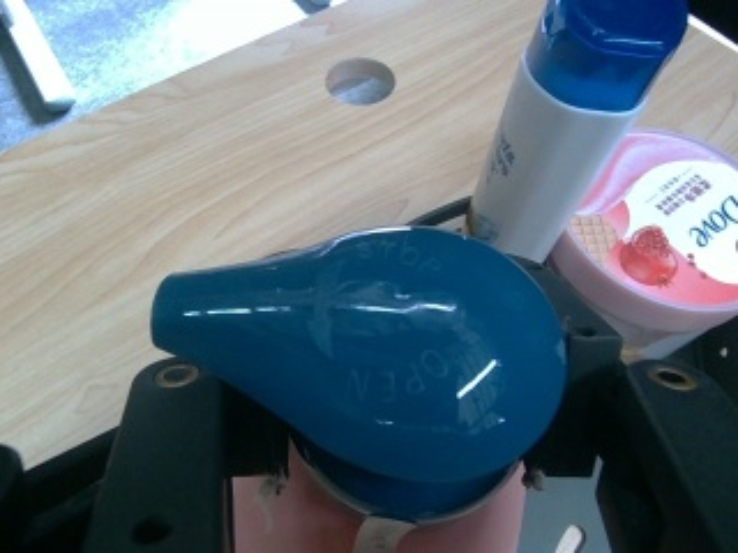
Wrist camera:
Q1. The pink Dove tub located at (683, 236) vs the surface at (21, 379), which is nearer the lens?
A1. The pink Dove tub located at (683, 236)

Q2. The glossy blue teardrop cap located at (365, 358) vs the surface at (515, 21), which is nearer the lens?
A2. The glossy blue teardrop cap located at (365, 358)

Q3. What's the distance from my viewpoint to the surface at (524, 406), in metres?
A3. 0.071m

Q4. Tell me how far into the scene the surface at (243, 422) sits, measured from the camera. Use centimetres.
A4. 7.9cm

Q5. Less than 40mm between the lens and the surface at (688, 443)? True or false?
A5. False

